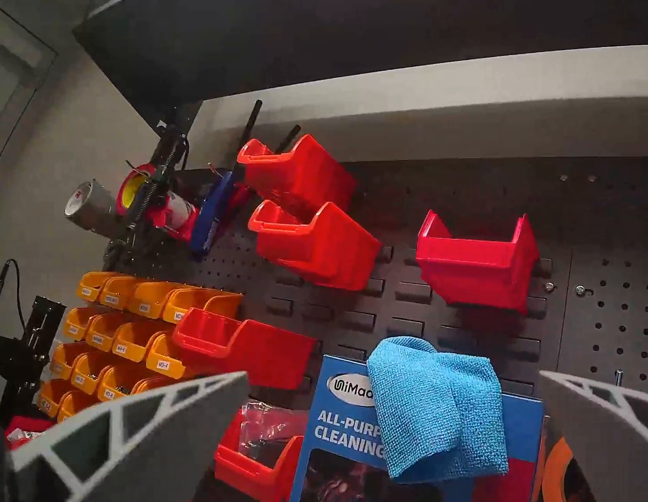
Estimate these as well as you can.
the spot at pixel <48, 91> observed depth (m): 2.230
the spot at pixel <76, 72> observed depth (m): 2.188
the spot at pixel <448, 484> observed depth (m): 0.277
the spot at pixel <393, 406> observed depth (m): 0.297
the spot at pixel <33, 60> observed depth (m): 2.134
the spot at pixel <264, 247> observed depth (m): 0.540
